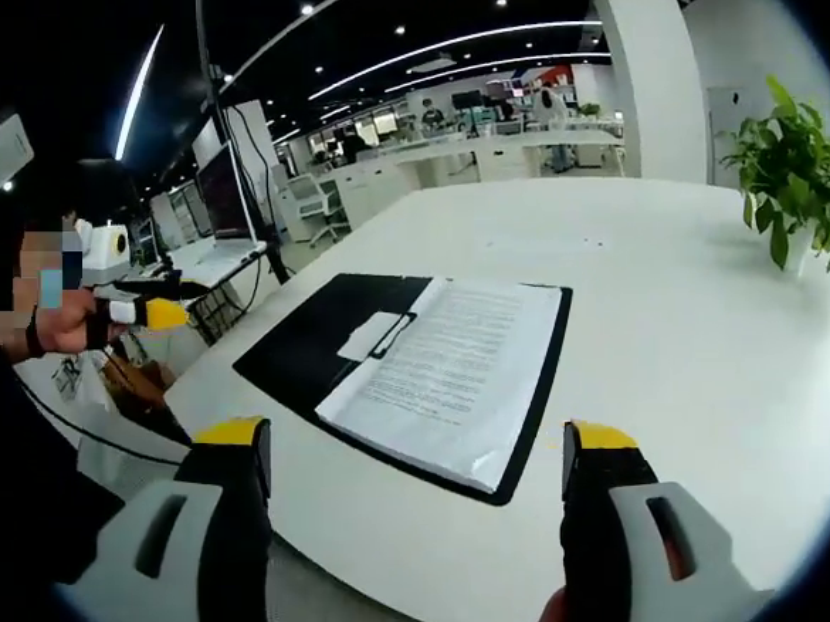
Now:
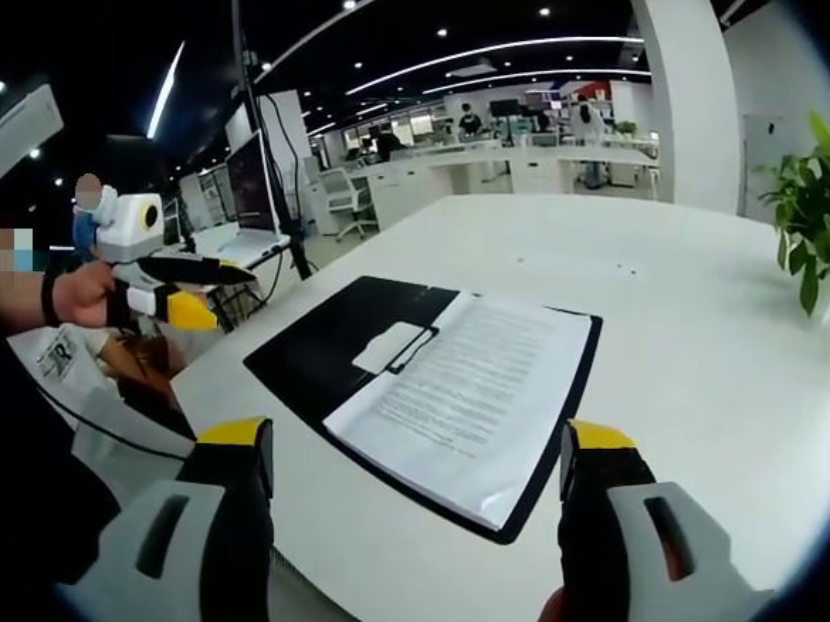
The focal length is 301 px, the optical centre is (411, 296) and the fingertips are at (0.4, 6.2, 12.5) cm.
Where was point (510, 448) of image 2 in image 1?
[494, 413]
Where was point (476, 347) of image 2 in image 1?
[453, 326]
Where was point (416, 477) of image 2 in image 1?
[406, 450]
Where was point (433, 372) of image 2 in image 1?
[414, 353]
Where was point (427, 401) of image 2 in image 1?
[411, 379]
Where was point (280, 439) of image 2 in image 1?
[277, 437]
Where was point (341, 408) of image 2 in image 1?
[330, 396]
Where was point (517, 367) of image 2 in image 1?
[493, 339]
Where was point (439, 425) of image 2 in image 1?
[423, 399]
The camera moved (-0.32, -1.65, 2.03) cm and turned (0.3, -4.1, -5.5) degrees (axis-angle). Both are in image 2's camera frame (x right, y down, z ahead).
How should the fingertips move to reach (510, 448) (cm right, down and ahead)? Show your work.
Same point in image 1: (494, 413)
Lens distortion: too large to triangulate
Depth by eye ≈ 23.3 cm
Right of the camera ≈ 8.9 cm
Down from the camera ≈ 13.5 cm
Offset = (right, down, depth) - fingertips = (8.9, 13.5, 23.3) - (0.4, 6.2, 12.5) = (8.5, 7.3, 10.8) cm
Would closing now pinch that exact spot? no
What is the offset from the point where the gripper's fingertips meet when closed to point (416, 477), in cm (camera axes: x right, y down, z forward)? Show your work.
Same point in image 1: (406, 450)
Lens distortion: too large to triangulate
Depth by eye ≈ 23.0 cm
Right of the camera ≈ 0.5 cm
Down from the camera ≈ 15.9 cm
Offset = (right, down, depth) - fingertips = (0.5, 15.9, 23.0) - (0.4, 6.2, 12.5) = (0.1, 9.7, 10.5) cm
Would closing now pinch that exact spot? no
